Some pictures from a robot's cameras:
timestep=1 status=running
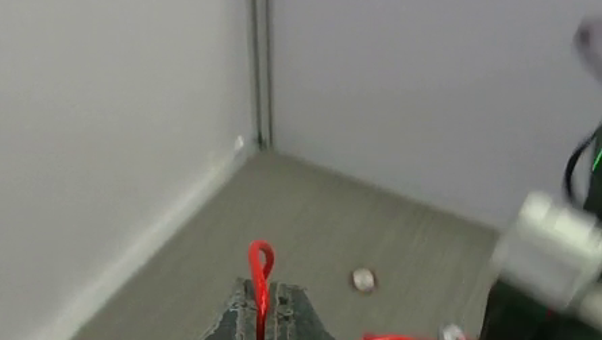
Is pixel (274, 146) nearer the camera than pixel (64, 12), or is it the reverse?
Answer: pixel (64, 12)
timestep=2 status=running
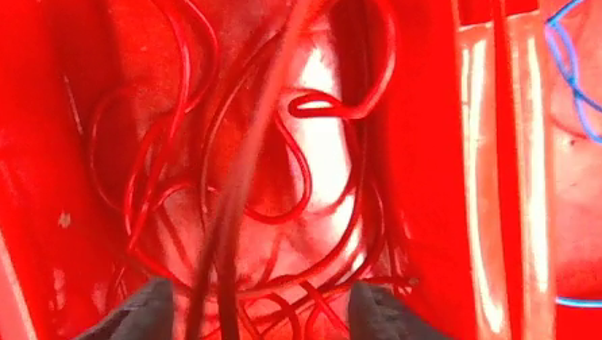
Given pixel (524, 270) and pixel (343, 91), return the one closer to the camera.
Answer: pixel (524, 270)
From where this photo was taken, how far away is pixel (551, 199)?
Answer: 136 millimetres
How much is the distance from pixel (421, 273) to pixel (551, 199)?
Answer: 53 millimetres
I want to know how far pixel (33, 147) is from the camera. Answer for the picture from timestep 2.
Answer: 150 millimetres
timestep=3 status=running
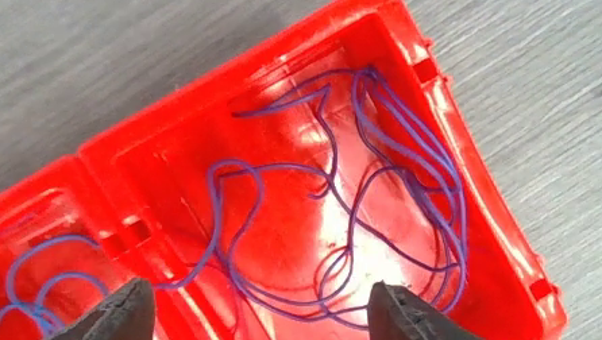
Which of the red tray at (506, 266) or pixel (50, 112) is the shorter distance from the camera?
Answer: the red tray at (506, 266)
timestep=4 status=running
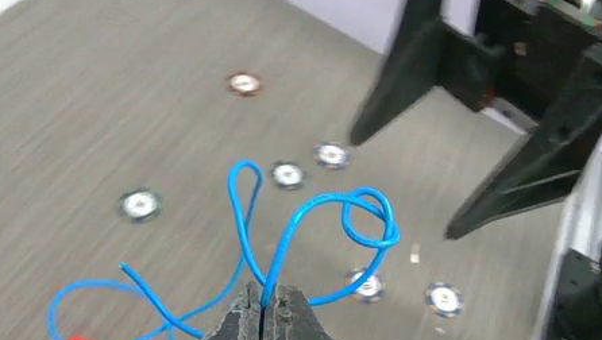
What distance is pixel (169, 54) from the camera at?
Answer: 725 millimetres
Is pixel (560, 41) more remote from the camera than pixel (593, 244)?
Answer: no
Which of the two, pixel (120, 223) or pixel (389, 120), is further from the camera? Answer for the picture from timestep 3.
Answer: pixel (389, 120)
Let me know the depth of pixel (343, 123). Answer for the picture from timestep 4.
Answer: 738 millimetres
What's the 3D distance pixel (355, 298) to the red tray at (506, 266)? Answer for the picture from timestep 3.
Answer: 91 millimetres
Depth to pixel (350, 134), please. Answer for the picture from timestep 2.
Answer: 206 millimetres
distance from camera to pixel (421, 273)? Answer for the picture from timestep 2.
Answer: 178 millimetres
